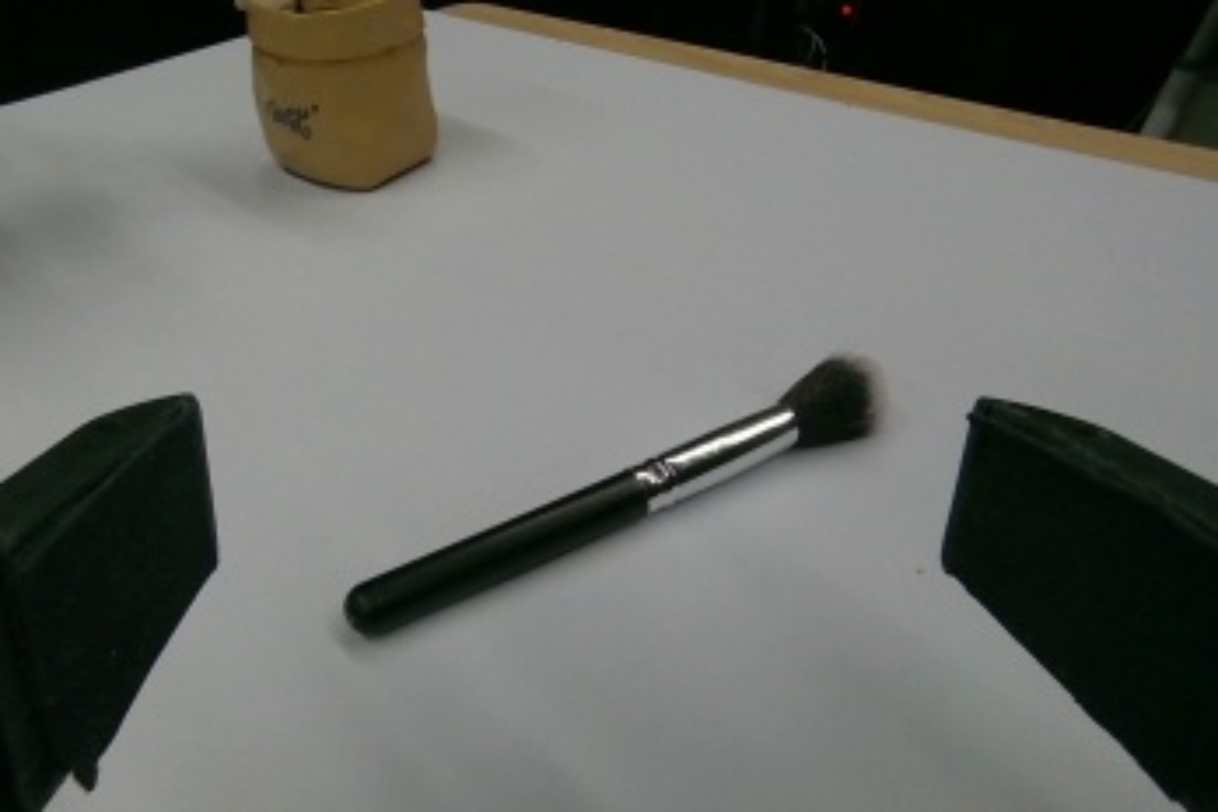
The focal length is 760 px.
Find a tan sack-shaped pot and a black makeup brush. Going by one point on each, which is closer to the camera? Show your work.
Tan sack-shaped pot: at (341, 75), depth ≈ 31.1 cm
Black makeup brush: at (621, 495), depth ≈ 18.1 cm
Comparison: 18.1 < 31.1
Closer to the camera: black makeup brush
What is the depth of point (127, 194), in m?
0.355
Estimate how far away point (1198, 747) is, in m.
0.065
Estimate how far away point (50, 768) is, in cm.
6.2
